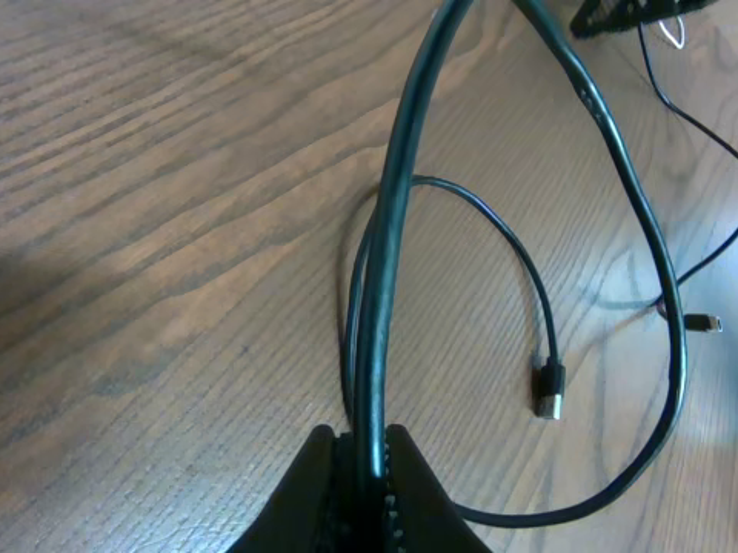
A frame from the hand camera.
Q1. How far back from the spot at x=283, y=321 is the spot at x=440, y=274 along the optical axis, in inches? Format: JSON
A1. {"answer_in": 2.3}

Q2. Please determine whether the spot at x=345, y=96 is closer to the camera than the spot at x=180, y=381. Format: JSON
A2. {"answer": false}

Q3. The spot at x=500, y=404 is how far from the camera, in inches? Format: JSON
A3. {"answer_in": 10.5}

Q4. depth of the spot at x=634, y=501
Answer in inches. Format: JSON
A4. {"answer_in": 11.8}

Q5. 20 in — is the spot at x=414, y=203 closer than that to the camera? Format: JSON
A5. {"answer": true}

